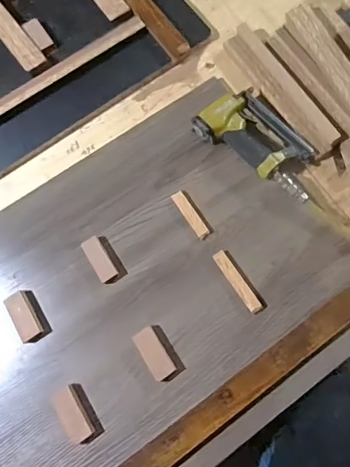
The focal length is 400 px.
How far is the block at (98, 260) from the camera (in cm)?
69.4
